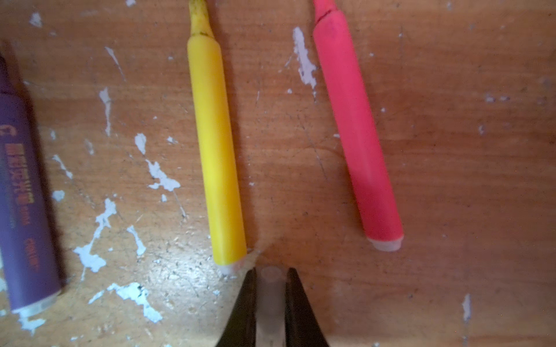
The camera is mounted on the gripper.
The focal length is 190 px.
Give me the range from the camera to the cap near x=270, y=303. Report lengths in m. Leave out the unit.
0.096

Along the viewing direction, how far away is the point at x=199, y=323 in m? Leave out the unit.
0.100

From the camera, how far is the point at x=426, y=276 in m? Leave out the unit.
0.095

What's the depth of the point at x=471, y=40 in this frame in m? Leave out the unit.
0.092

